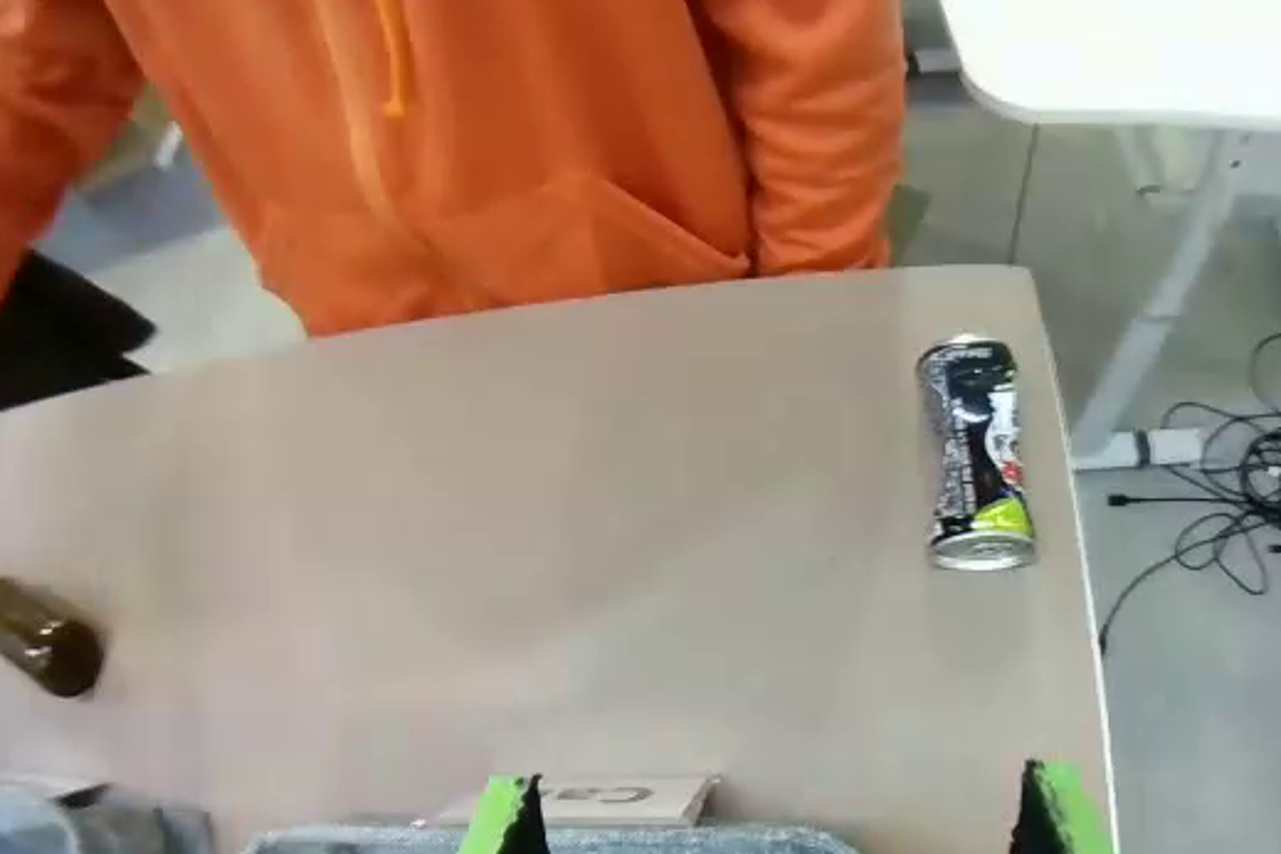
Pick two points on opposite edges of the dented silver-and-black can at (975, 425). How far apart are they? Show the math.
Physical span ≈ 11.6 cm
Opposite edges: (969, 336), (985, 570)
Span in pixels = √((985 − 969)² + (570 − 336)²) = 235 px
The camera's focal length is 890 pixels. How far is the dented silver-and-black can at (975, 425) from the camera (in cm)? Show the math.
Distance = focal length × physical span / span in pixels = 890 × 11.6 / 235 = 43.9 cm
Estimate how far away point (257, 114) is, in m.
0.395
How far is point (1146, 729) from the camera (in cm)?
123.5
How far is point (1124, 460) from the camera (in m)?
1.377
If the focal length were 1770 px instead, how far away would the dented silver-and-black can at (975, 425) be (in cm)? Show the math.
Distance = focal length × physical span / span in pixels = 1770 × 11.6 / 235 = 87.4 cm
